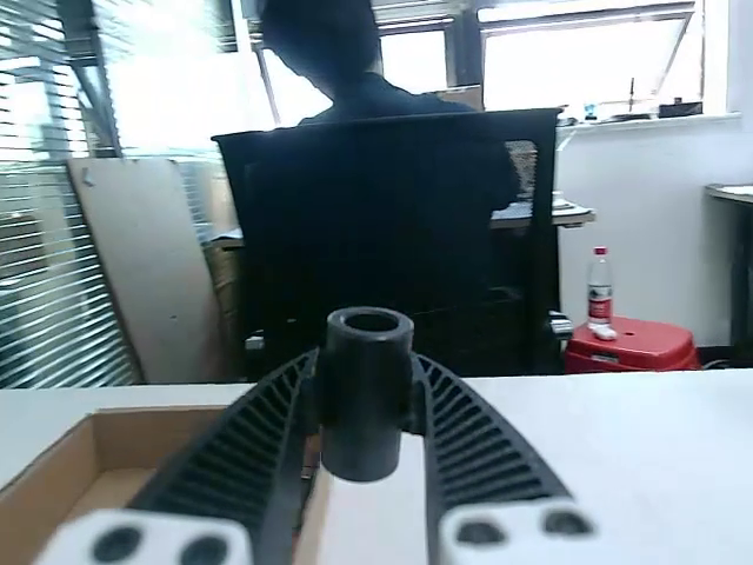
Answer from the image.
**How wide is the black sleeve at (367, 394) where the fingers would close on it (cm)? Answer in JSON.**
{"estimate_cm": 2.2}

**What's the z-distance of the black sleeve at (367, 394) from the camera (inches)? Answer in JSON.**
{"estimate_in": 4.6}

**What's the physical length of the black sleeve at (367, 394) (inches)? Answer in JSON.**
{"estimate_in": 1.6}

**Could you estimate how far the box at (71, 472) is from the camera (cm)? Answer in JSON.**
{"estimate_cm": 29.3}

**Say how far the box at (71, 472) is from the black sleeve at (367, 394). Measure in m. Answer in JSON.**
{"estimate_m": 0.259}

